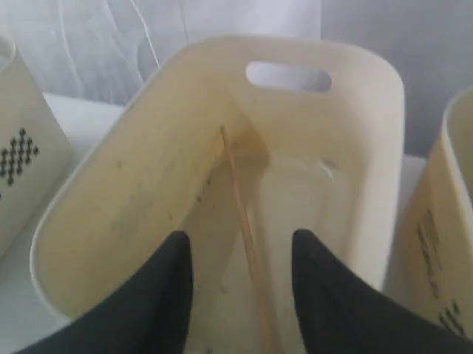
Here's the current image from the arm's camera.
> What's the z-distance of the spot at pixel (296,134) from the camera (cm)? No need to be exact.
37 centimeters
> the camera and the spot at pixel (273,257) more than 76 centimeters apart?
no
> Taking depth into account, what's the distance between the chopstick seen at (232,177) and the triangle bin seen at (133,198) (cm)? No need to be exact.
13 centimeters
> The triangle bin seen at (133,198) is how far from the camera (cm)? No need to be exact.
28 centimeters
